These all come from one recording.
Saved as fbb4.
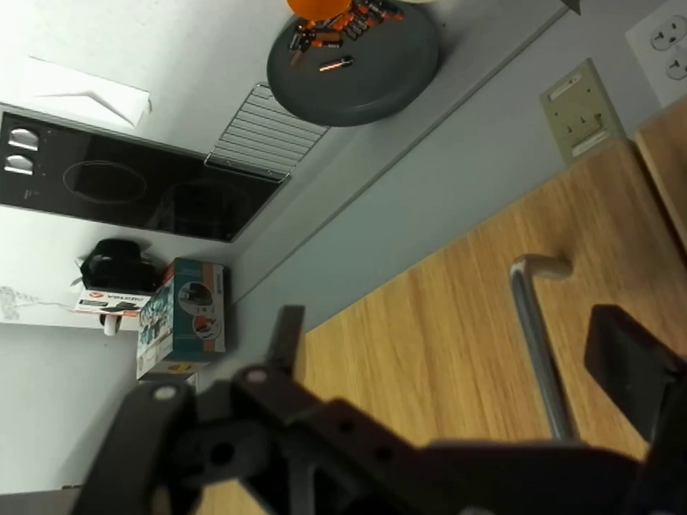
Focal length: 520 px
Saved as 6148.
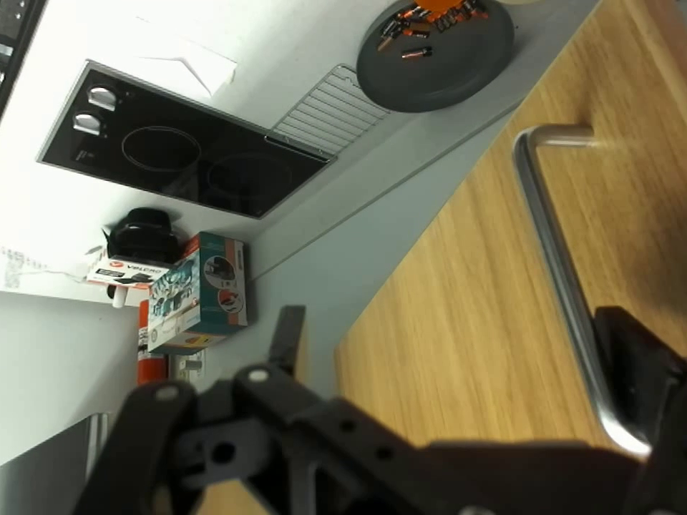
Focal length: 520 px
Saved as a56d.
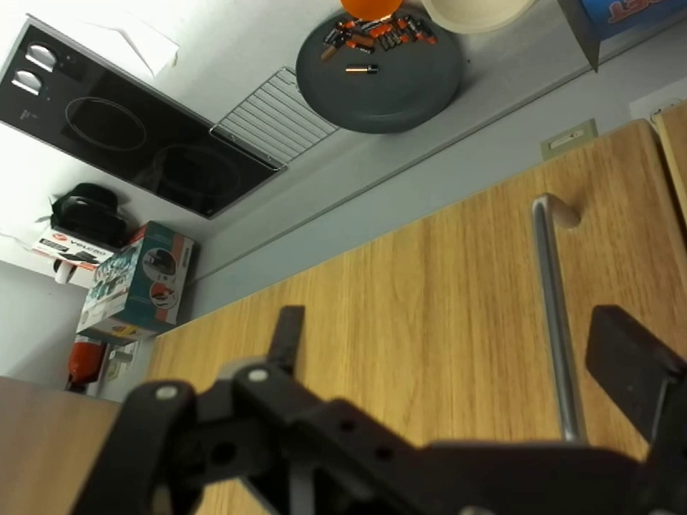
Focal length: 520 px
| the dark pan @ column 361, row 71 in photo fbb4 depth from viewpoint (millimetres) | 810 |
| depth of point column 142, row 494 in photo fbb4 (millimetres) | 82 |
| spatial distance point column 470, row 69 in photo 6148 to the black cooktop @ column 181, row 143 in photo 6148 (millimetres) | 544 |
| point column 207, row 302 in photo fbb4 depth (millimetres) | 1310 |
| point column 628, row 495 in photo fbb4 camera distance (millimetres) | 75 |
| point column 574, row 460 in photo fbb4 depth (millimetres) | 92 |
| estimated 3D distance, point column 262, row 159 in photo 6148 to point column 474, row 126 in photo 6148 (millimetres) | 428 |
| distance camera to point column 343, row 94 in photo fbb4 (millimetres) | 838 |
